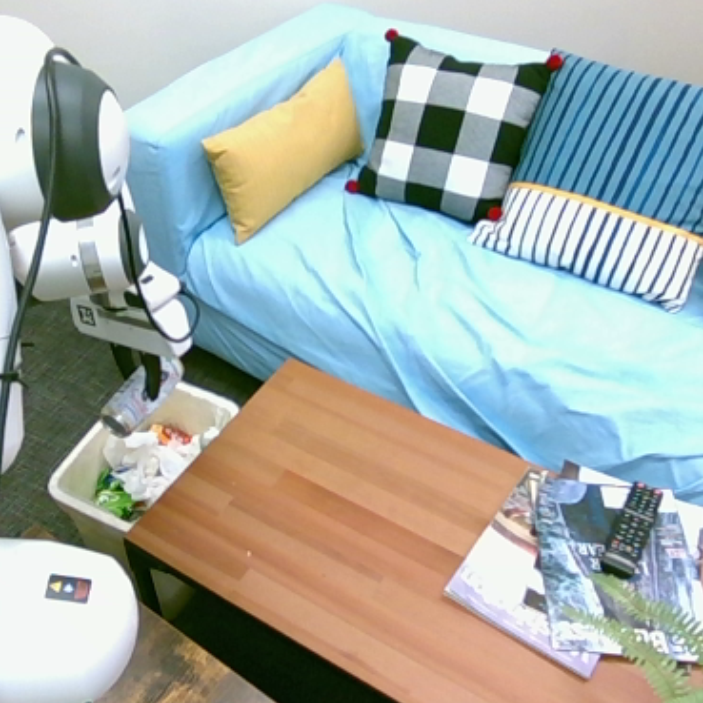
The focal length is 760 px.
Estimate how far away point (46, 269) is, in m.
0.88
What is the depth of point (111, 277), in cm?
89.7
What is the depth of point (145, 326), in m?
1.03
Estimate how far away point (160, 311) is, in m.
1.00
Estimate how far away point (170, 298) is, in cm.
101.4
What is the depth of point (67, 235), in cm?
87.6
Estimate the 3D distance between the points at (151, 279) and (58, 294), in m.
0.15
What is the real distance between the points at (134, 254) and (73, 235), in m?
0.07
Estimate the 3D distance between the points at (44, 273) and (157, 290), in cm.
16.2
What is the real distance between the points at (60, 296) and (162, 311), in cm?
14.5
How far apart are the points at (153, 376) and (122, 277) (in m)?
0.24
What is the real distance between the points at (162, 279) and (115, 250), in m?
0.14
